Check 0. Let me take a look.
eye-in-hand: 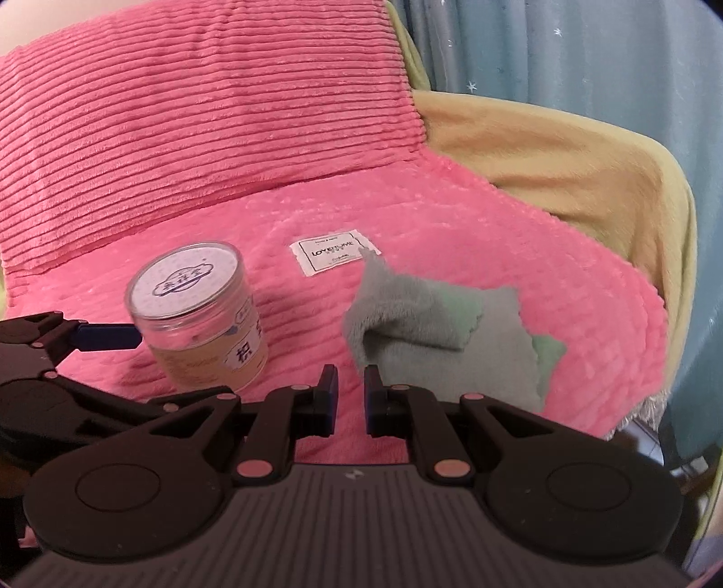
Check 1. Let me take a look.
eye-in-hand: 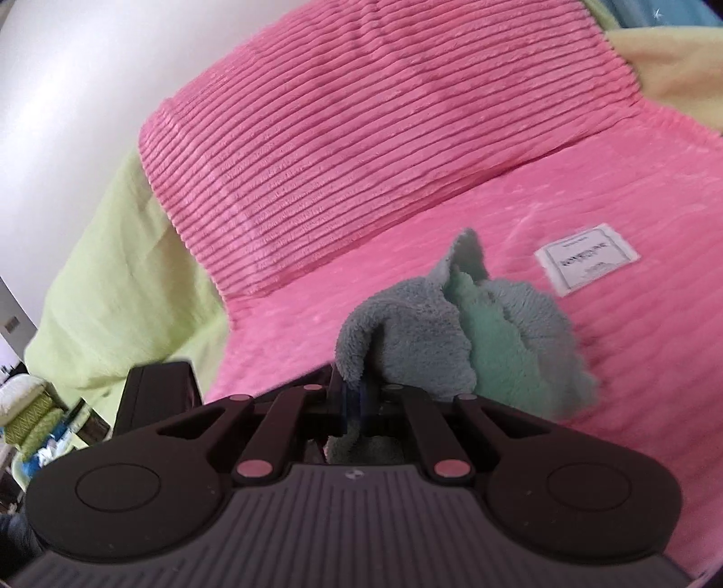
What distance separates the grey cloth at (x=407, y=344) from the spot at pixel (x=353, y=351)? 19 mm
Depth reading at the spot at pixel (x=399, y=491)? 50 mm
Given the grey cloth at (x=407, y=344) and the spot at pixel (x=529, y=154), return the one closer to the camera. the grey cloth at (x=407, y=344)
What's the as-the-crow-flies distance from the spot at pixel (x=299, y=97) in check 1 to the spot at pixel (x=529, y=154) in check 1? 374 mm
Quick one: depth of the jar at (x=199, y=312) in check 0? 171 mm
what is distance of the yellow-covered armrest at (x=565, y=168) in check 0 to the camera 381 mm
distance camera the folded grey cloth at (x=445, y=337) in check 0 213 mm
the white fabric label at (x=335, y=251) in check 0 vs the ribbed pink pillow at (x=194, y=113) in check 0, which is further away the ribbed pink pillow
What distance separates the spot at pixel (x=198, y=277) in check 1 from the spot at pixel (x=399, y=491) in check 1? 615 mm
